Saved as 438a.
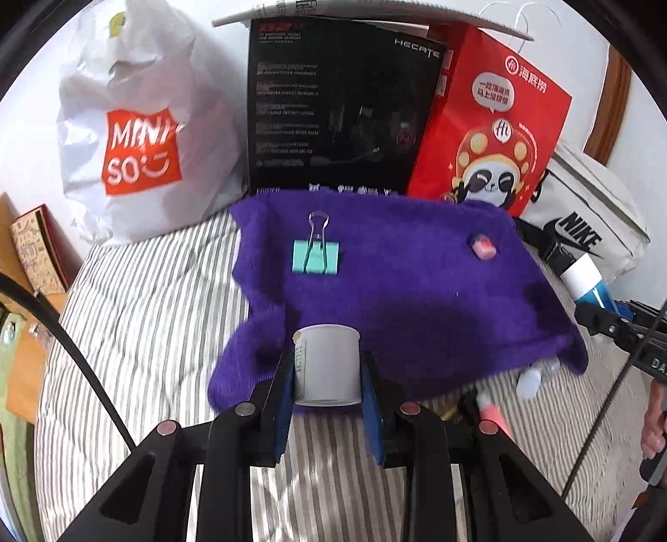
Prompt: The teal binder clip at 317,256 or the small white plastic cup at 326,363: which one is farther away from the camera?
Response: teal binder clip

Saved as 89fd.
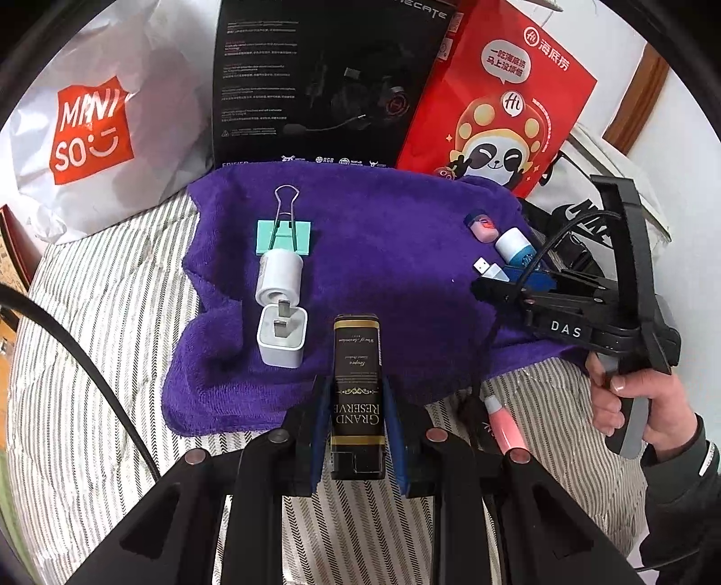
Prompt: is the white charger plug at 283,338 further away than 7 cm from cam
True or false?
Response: True

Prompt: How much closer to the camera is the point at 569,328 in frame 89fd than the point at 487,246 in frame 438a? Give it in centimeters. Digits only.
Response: 15.6

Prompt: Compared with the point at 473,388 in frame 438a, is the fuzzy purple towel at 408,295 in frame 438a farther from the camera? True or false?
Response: True

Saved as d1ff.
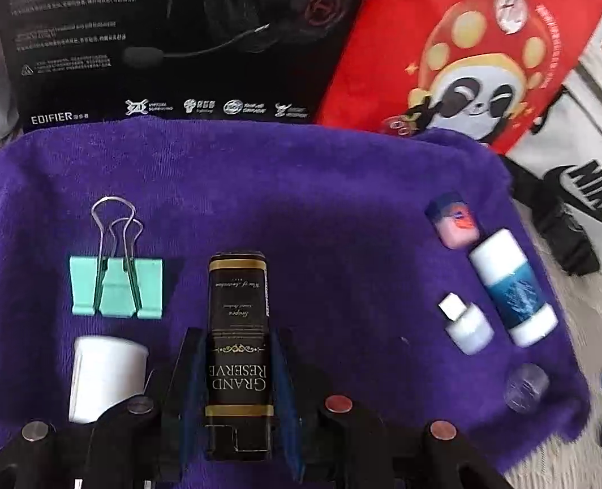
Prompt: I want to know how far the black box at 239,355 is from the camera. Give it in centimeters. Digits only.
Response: 11.3

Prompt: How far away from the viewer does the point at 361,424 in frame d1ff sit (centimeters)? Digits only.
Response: 7.2

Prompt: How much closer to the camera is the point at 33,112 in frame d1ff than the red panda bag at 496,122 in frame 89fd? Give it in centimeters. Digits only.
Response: 7.7

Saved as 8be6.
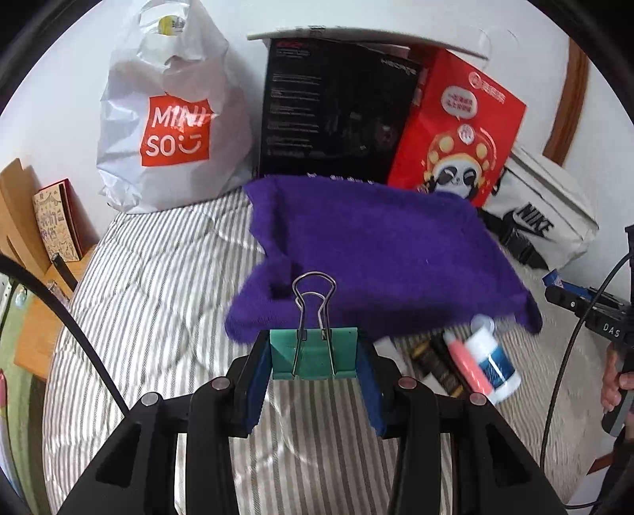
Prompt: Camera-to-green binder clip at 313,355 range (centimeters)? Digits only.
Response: 10.7

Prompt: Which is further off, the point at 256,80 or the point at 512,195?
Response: point at 512,195

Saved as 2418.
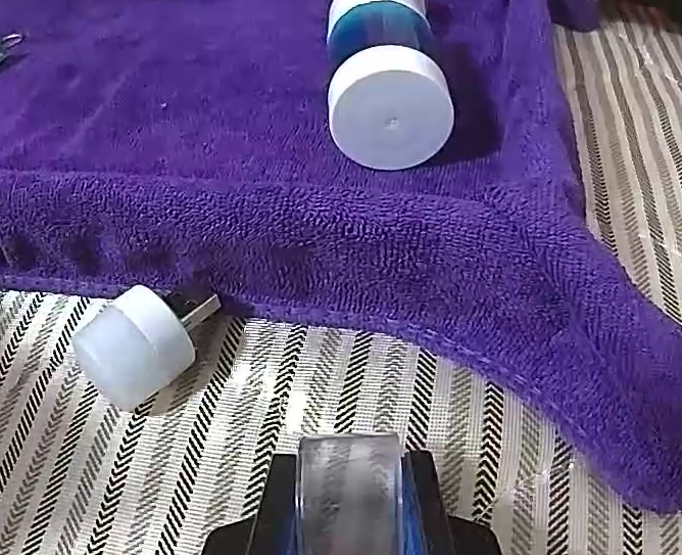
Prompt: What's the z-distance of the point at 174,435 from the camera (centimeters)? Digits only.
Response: 13.6

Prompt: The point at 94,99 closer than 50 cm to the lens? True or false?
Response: True

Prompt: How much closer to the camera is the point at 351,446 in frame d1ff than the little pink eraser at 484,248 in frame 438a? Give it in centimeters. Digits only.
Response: 22.1

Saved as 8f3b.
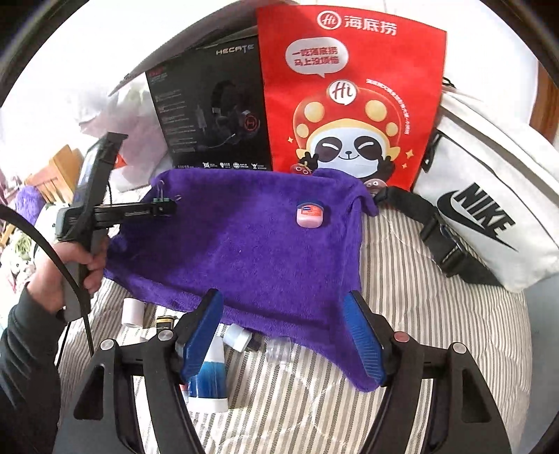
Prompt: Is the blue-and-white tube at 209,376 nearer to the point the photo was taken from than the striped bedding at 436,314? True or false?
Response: True

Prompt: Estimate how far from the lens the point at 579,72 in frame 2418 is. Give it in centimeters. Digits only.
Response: 23.5

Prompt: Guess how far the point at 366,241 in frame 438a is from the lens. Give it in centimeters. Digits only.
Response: 28.3

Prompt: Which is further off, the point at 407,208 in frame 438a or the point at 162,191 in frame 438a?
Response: point at 407,208 in frame 438a

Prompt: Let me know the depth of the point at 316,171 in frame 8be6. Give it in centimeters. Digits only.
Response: 34.6

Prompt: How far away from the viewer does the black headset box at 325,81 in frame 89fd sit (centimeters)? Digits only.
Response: 18.9

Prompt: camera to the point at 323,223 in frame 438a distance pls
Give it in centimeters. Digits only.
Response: 28.3

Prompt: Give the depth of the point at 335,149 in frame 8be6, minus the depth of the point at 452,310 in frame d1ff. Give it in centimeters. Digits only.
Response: 13.3

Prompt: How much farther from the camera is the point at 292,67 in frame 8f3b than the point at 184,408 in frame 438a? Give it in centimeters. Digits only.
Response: 5.5

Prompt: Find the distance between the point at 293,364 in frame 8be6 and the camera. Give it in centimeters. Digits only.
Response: 10.7

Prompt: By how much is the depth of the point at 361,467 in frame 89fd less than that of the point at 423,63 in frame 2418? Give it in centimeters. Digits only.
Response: 6.4

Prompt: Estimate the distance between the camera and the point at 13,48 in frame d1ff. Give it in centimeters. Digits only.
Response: 11.7

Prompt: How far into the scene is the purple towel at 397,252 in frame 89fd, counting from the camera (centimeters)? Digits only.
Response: 23.7

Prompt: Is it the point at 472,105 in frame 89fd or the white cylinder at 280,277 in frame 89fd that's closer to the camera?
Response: white cylinder at 280,277 in frame 89fd

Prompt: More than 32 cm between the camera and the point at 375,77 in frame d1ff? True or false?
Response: False

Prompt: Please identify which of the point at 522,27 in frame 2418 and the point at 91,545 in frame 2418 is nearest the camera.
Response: point at 91,545 in frame 2418

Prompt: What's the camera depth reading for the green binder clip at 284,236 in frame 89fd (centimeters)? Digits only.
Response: 20.1

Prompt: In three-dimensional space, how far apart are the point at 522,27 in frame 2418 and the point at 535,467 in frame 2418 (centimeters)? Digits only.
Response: 14.7

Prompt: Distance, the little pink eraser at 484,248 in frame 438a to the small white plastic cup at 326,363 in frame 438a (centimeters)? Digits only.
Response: 27.5

